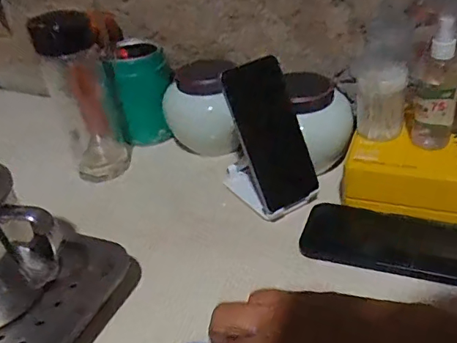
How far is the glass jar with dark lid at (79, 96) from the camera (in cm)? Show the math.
Opposite edges: (60, 9), (116, 178)
Physical size ≈ 22.5 cm
Size in pixels = √((116 - 60)² + (178 - 9)²) = 178 px
Focal length ≈ 490 px
Distance = focal length × physical size / size in pixels = 490 × 22.5 / 178 = 61.9 cm
